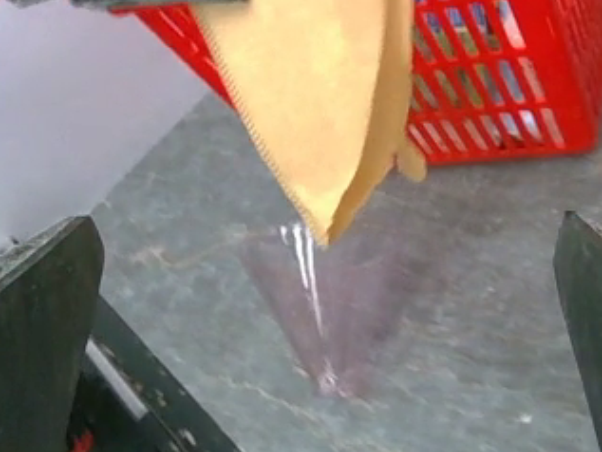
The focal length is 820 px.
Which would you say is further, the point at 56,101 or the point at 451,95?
the point at 56,101

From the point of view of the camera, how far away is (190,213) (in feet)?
2.50

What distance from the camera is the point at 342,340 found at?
22.49 inches

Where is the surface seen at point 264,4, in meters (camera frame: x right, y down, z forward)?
(-0.009, -0.058, 0.210)

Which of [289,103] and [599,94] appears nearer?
[289,103]

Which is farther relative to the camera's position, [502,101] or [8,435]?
[502,101]

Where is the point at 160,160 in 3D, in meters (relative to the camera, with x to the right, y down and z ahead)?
(-0.144, -0.070, 0.855)

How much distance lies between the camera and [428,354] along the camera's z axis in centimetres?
52.8

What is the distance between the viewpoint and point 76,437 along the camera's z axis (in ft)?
2.05

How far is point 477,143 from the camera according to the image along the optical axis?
0.58m

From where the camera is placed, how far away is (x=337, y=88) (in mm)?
198

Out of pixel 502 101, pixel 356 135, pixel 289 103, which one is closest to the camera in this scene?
pixel 356 135

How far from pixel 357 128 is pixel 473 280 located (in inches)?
14.51

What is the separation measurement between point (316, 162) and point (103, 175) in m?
0.73

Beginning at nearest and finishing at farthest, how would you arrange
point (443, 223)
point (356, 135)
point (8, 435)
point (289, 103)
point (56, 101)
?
point (8, 435) → point (356, 135) → point (289, 103) → point (443, 223) → point (56, 101)

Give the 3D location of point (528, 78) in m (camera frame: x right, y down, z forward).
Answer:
(0.145, -0.094, 0.505)

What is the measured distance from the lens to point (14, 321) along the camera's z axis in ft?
0.37

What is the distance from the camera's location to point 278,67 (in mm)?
217

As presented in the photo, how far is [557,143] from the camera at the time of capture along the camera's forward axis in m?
0.55

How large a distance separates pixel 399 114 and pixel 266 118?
1.97 inches

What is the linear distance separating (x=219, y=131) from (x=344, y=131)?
0.64 metres

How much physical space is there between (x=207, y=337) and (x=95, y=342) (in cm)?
12.6

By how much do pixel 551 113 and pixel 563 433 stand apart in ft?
0.69
